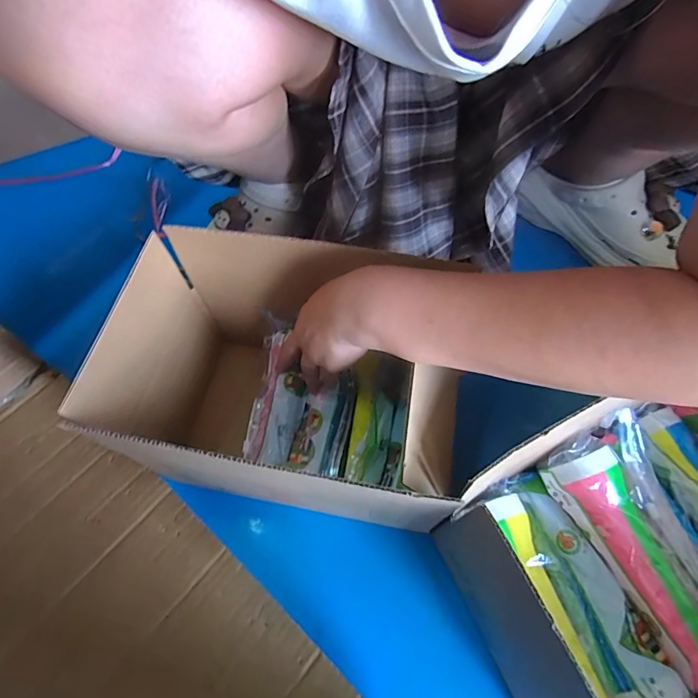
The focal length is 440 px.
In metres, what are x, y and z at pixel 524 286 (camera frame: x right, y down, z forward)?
(0.102, -0.036, 0.257)

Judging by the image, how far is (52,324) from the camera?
0.548m

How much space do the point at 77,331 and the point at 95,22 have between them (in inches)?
17.76

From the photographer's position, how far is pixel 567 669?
0.761ft

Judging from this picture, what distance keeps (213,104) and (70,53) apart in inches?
2.70

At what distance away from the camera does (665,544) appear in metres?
0.328

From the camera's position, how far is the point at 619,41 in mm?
259

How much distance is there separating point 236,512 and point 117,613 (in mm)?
129

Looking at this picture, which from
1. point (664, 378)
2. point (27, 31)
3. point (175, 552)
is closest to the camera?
point (27, 31)

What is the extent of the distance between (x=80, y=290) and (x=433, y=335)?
0.502m

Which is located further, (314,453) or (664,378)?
(314,453)

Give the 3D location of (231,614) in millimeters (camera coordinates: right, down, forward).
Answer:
(-104, 236, 395)

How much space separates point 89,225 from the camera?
2.009 ft

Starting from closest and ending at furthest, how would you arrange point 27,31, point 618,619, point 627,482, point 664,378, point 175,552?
point 27,31 → point 664,378 → point 618,619 → point 627,482 → point 175,552

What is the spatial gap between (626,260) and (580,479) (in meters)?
0.340

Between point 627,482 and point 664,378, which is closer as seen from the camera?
point 664,378

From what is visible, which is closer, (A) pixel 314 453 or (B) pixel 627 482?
(B) pixel 627 482

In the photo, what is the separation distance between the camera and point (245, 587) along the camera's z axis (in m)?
0.404

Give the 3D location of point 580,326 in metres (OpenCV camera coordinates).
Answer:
(0.117, -0.012, 0.225)

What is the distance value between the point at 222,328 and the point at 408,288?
285 millimetres

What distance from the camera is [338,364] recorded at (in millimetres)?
354

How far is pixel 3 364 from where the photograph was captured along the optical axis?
47.1cm

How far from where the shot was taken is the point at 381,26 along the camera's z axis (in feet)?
0.700
